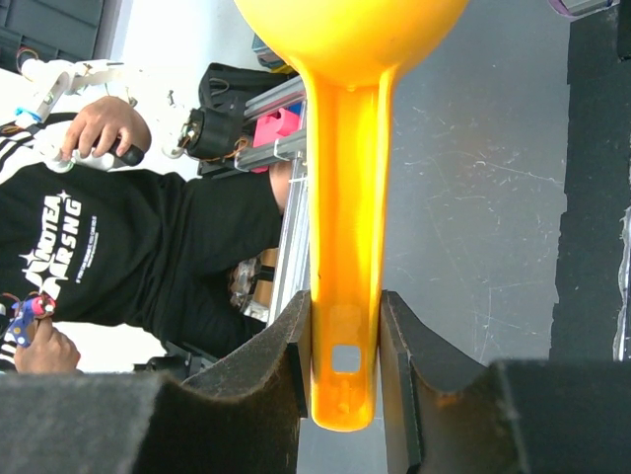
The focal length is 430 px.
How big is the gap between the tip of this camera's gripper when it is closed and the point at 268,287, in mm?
896

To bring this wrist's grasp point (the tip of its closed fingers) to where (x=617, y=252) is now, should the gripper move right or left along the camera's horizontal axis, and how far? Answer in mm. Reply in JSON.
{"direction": "right", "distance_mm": 232}

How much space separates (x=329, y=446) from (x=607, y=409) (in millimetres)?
587

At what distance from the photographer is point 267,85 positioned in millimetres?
2051

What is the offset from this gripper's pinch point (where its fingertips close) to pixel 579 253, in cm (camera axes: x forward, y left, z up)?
(19.7, -21.4, 0.7)

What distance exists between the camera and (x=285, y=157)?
29.94 inches

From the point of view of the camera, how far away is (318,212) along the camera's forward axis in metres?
0.12

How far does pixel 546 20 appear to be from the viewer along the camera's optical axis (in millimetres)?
410

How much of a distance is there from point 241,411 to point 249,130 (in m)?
0.90

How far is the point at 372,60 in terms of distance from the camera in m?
0.10

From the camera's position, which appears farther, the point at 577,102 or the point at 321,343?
the point at 577,102

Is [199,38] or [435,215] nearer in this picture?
[435,215]

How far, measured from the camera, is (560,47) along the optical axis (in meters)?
0.39

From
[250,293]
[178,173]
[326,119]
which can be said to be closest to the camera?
[326,119]

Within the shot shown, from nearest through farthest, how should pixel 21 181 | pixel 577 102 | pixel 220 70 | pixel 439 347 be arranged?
pixel 439 347
pixel 577 102
pixel 21 181
pixel 220 70

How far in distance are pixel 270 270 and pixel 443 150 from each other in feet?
2.10

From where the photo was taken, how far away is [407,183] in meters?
0.53

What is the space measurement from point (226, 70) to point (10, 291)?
1491mm

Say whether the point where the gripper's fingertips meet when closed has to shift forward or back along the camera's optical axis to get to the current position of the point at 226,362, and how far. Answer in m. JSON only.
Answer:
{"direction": "back", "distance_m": 0.065}

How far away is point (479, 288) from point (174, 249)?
770mm

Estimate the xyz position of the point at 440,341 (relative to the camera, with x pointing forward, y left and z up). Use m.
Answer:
(0.092, -0.028, -0.023)

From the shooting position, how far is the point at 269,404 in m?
0.07

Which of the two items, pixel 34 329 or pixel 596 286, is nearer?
pixel 596 286

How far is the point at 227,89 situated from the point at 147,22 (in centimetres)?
44.0

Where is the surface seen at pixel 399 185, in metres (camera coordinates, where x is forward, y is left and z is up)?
(0.540, -0.108, 0.066)

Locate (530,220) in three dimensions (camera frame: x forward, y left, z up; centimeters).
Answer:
(38.6, -20.4, 1.5)

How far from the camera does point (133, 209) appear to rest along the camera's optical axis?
0.98m
